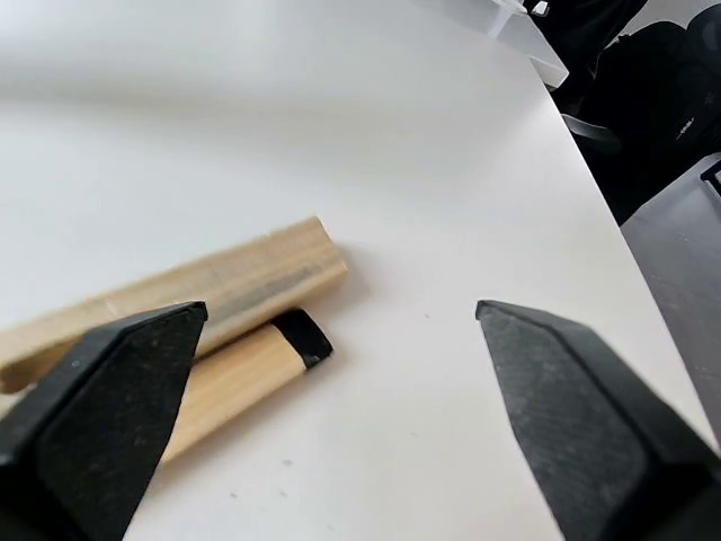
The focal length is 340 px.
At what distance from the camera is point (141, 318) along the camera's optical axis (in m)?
0.077

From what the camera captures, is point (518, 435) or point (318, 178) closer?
point (518, 435)

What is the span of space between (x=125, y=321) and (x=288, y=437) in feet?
0.249

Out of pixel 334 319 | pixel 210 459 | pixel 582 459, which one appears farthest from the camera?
pixel 334 319

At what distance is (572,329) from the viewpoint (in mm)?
68

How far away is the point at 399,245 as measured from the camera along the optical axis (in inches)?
7.78

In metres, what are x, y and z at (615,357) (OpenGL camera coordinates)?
(0.047, -0.012, -0.062)

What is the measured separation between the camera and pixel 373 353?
0.514 feet

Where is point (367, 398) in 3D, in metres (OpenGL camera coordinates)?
(0.005, -0.046, -0.145)

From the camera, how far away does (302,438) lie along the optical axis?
0.129m

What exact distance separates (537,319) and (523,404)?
0.019 meters

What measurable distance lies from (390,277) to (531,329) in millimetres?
112

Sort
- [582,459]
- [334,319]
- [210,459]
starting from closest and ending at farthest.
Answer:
[582,459], [210,459], [334,319]

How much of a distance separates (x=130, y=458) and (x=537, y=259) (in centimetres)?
24.1

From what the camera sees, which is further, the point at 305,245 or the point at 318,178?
the point at 318,178

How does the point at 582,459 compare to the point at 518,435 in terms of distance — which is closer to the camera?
the point at 582,459

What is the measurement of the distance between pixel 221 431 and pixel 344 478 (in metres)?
0.048

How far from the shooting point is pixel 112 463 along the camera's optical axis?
63mm

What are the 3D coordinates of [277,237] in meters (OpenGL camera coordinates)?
(-0.033, 0.022, -0.145)

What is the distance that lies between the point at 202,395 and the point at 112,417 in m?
0.053

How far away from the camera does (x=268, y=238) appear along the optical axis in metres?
0.144

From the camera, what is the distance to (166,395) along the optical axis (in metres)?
0.081

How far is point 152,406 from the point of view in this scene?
7.6 cm
